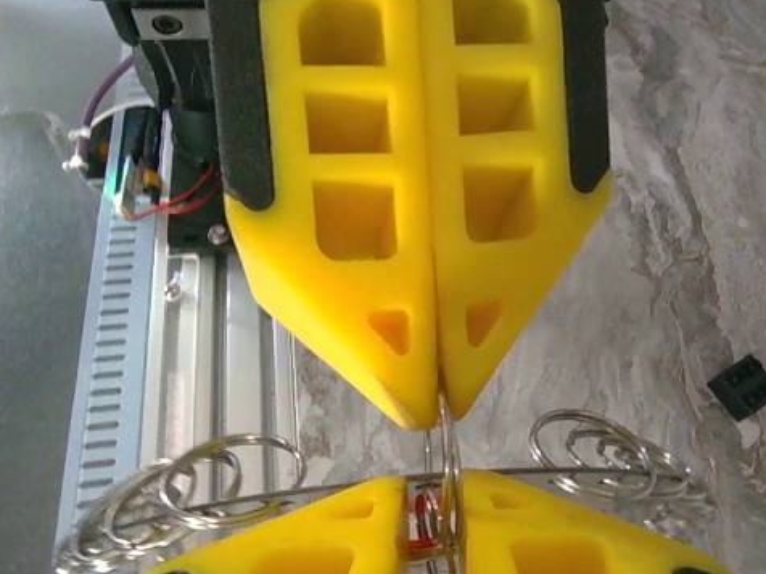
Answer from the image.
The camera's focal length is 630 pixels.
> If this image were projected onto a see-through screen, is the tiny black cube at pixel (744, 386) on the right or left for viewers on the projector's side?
Right
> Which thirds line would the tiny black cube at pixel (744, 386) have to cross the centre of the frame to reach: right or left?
Left
